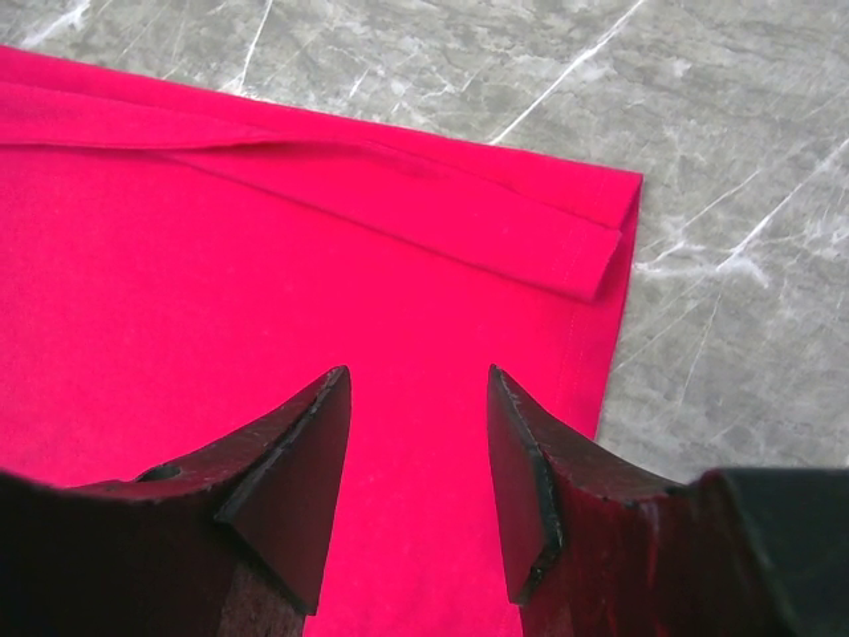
Q1. my fingertips and the red cloth seen at 210,248, less than 20 inches apart? Reply YES or NO.
A1. YES.

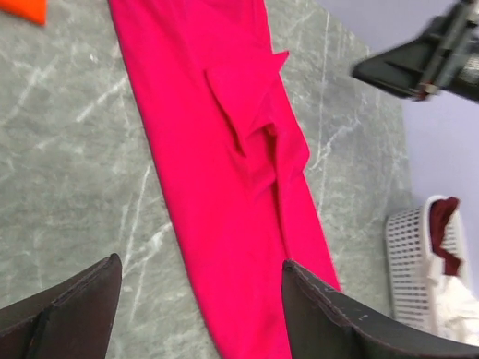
Q2. my fingertips and the red cloth seen at 229,147, less than 4.8 inches apart? Reply YES or NO.
A2. NO.

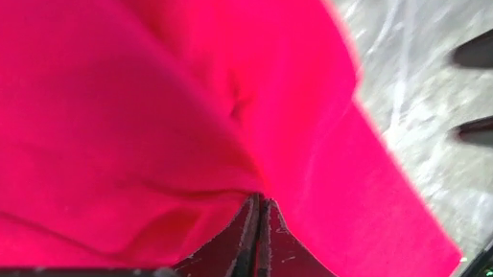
Q3. my fingertips and the crimson fabric seen at 165,76, less than 2 inches apart? Reply YES or NO.
A3. NO.

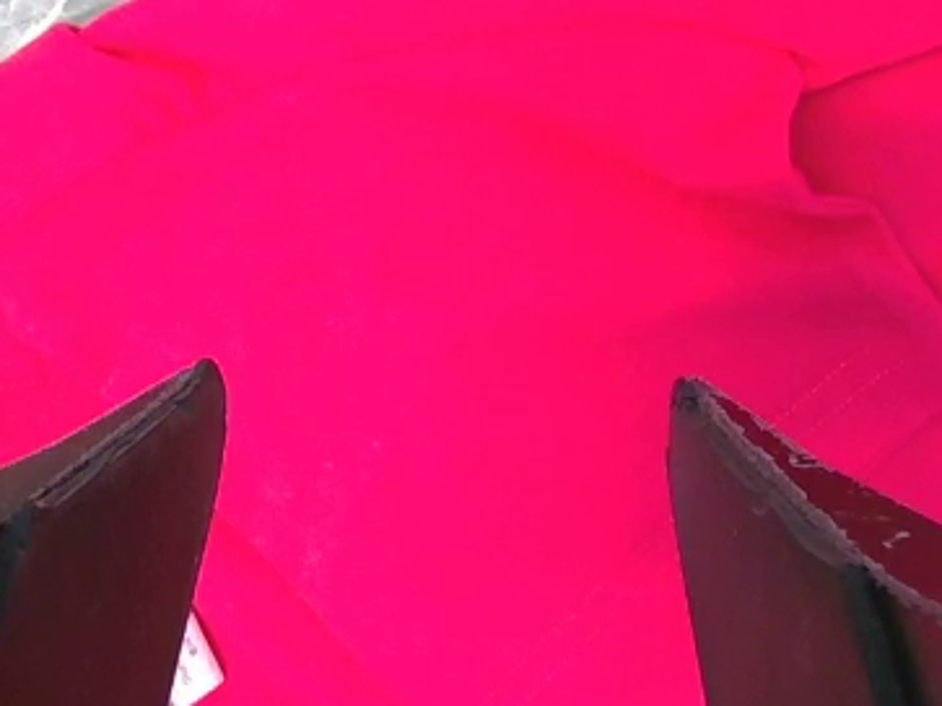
Q4. my fingertips and the red cloth seen at 842,55, less than 3.8 inches apart? Reply YES or NO.
A4. NO.

